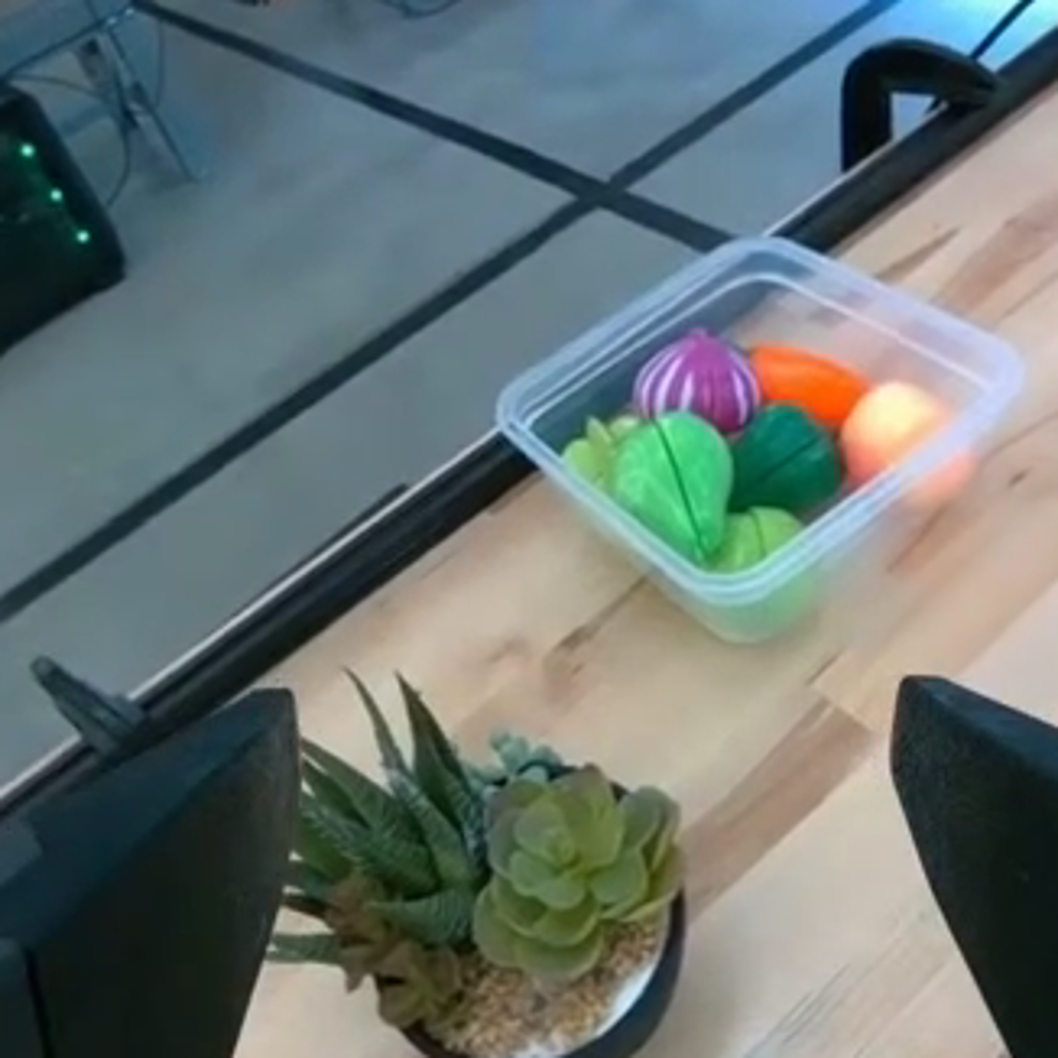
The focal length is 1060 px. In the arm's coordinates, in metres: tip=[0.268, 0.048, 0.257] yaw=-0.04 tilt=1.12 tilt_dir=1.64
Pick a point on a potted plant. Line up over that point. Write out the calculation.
Potted plant: pixel (478, 874)
Where the gripper would land: below the picture
Gap right in the picture: about -0.061 m
Gap up in the picture: about 0.087 m
Picture right, in the arm's axes = (cos(yaw), sin(yaw)) = (cos(-0.04), sin(-0.04)) = (0.999, -0.040)
Picture up, in the arm's axes = (-sin(yaw), cos(yaw)) = (0.040, 0.999)
Move = gap right * picture right + gap up * picture up = -0.061 * (0.999, -0.040) + 0.087 * (0.040, 0.999) = (-0.057, 0.089) m
Goal = tip + move = (0.268, 0.048) + (-0.057, 0.089) = (0.211, 0.137) m
Length of the move = sqrt((-0.057)^2 + 0.089^2) = 0.106 m
Lined up before the move (within 0.02 m)? 0.106 >= 0.02, so no
